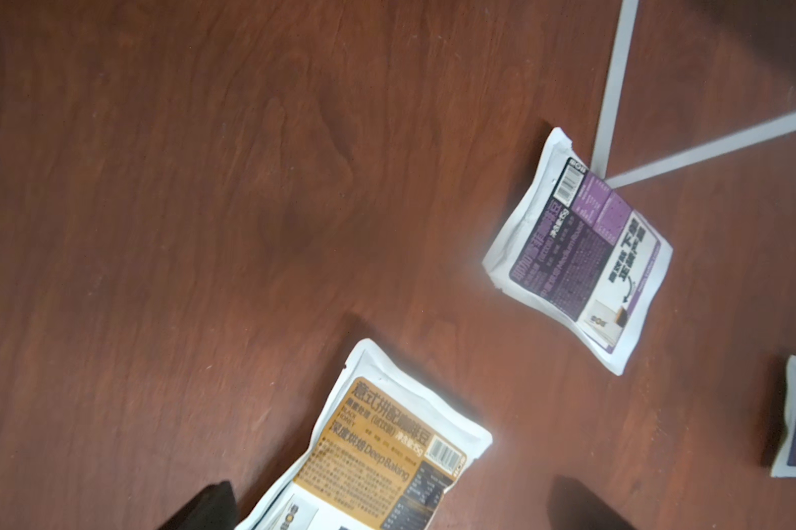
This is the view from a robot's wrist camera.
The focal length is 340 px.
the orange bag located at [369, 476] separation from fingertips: 8 centimetres
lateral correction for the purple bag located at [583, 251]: right
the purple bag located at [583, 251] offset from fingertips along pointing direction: 13 centimetres
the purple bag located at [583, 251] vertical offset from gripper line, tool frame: 2 centimetres up
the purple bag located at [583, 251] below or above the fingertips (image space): above
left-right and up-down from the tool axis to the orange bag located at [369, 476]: 1 centimetre left, then 6 centimetres down
